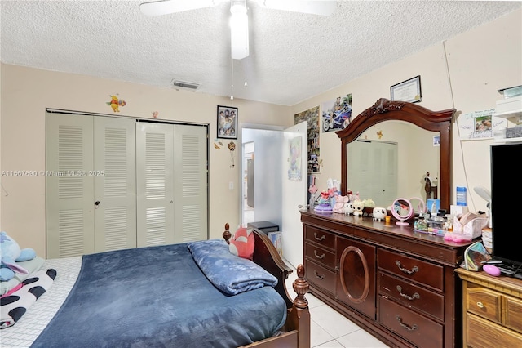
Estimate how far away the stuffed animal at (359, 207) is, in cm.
256.2
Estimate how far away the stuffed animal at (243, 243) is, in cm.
202.1
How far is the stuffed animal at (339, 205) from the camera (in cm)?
275.0
